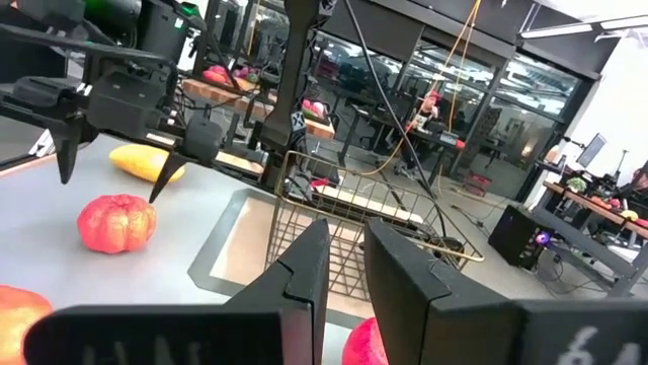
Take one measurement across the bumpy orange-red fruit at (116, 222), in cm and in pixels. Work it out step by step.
Real span: about 6.6 cm
Edges: (116, 195), (116, 252)
Span in the image = 252 - 195 = 57 px
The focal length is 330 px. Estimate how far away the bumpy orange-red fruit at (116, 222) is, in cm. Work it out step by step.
Distance from the camera = focal length * real span / span in the image = 330 * 6.6 / 57 = 38.2 cm
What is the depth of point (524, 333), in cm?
3.5
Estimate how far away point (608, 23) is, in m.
3.439
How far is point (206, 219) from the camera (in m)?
0.506
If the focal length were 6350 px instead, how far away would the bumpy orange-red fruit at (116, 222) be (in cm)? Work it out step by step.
Distance from the camera = focal length * real span / span in the image = 6350 * 6.6 / 57 = 735.3 cm
